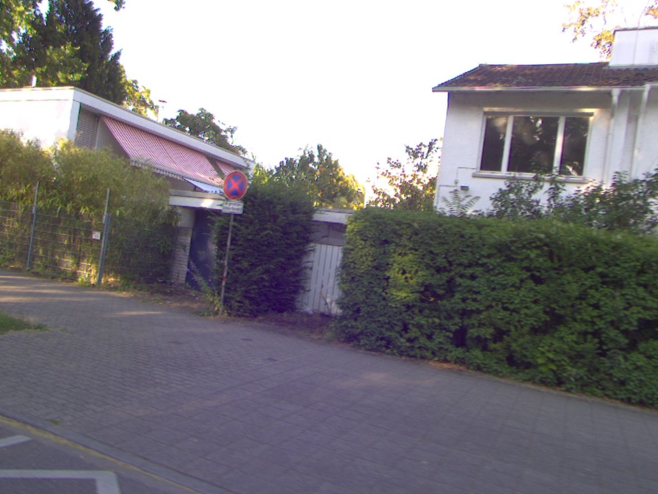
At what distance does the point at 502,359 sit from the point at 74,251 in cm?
1046

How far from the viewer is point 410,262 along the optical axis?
375 inches

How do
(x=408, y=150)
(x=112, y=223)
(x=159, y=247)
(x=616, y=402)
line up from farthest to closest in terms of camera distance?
(x=408, y=150), (x=159, y=247), (x=112, y=223), (x=616, y=402)

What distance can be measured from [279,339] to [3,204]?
33.8 feet

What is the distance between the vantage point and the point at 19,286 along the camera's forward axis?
38.9 ft

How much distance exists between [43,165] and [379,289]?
997 centimetres

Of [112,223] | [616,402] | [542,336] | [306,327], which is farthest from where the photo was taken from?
[112,223]

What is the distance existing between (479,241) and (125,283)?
9015 mm

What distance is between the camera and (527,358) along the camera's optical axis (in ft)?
28.9

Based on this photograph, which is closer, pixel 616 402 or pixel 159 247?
pixel 616 402

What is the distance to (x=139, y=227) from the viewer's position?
14900mm

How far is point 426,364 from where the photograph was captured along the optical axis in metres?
9.15

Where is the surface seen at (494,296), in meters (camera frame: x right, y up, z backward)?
(2.61, -0.75, -8.86)

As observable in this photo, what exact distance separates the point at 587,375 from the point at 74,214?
39.3 feet

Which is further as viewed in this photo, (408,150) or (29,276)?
(408,150)

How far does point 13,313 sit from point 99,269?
4697 millimetres

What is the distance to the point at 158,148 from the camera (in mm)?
23584

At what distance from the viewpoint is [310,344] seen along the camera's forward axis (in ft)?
31.5

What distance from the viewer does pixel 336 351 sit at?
9.28 m

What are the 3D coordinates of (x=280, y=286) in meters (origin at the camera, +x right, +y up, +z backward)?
(-1.12, -0.87, -12.83)

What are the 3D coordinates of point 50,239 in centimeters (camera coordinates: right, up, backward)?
(-730, 19, -1433)

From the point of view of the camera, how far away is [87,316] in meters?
9.26

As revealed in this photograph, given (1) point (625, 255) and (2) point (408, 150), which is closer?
(1) point (625, 255)
